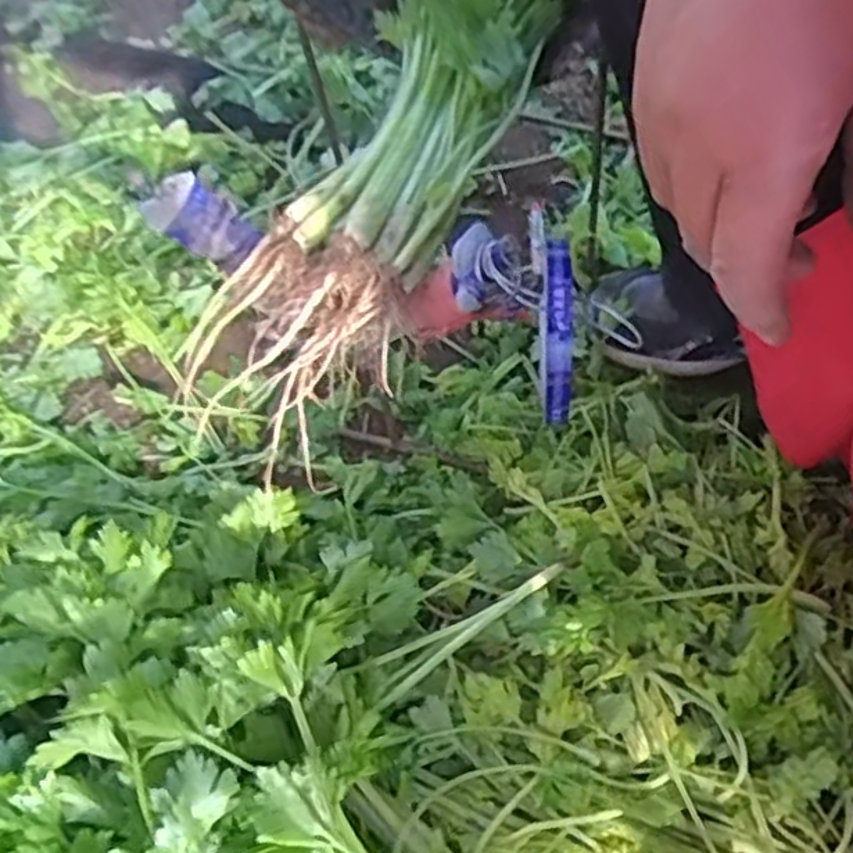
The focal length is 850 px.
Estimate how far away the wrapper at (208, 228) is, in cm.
46.5
